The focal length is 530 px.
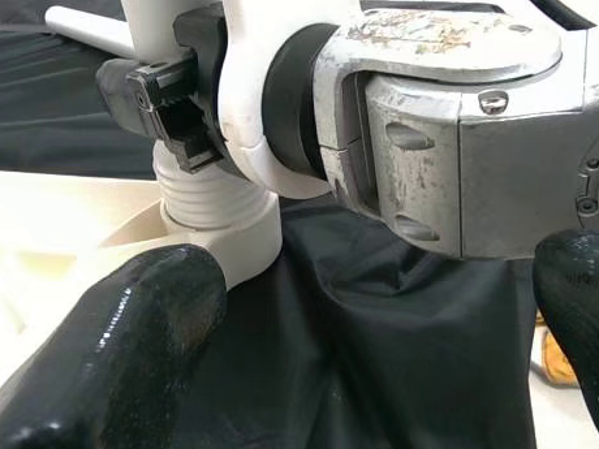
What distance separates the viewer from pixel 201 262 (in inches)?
3.76

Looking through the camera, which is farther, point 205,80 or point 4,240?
point 4,240

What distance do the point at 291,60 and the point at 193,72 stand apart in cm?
3.7

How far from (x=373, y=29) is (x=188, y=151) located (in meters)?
0.075

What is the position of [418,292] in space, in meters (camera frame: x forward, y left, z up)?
(0.220, -0.051, -0.029)

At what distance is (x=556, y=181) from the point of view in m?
0.104

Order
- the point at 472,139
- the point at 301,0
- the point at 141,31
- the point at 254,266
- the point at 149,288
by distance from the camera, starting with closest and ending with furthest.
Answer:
the point at 149,288, the point at 472,139, the point at 301,0, the point at 141,31, the point at 254,266

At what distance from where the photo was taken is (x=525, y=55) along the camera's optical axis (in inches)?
4.03

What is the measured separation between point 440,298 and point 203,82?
12.9cm

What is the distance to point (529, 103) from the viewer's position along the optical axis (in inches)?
3.87

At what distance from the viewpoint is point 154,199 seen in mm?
253

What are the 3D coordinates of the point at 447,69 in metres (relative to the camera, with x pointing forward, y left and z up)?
(0.103, -0.030, 0.031)

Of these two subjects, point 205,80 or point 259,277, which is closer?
point 205,80

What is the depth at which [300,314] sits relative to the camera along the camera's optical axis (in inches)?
8.56

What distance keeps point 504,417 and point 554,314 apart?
116 millimetres

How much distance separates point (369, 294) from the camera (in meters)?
0.221

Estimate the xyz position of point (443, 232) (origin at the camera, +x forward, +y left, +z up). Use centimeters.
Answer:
(12.0, -3.4, -0.2)

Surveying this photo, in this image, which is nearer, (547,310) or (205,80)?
(547,310)

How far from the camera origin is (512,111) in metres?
0.098

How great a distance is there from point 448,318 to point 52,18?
440 millimetres

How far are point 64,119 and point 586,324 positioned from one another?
0.364m

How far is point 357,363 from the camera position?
19.5 cm

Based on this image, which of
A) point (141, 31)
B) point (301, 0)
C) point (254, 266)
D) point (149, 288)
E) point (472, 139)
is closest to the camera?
point (149, 288)
